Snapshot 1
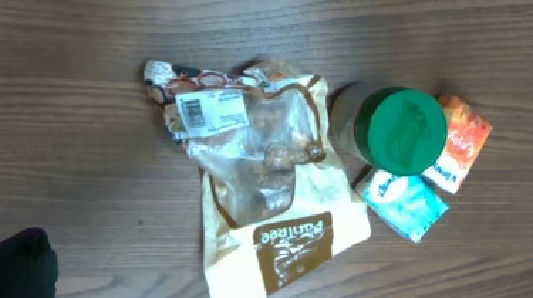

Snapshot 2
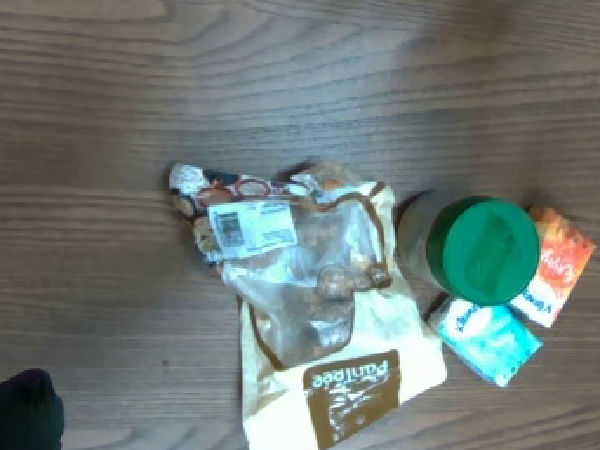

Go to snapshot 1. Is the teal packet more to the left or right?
Right.
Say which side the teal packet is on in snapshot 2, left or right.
Right.
